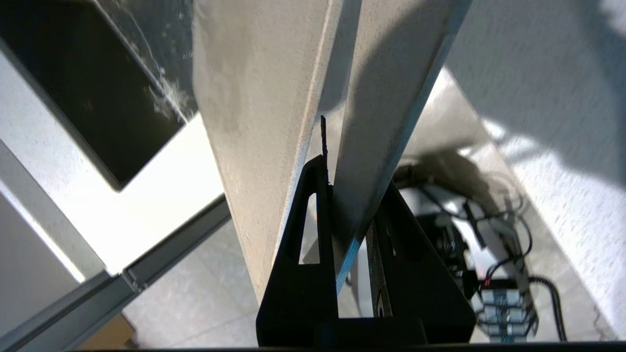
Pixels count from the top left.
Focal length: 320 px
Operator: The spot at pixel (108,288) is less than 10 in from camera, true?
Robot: No.
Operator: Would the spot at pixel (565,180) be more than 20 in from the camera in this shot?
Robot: No.
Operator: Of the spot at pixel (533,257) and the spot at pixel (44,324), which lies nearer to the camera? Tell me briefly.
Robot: Should be the spot at pixel (44,324).
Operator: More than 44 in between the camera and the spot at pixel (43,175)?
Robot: No.
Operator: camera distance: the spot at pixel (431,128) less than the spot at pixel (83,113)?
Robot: No.
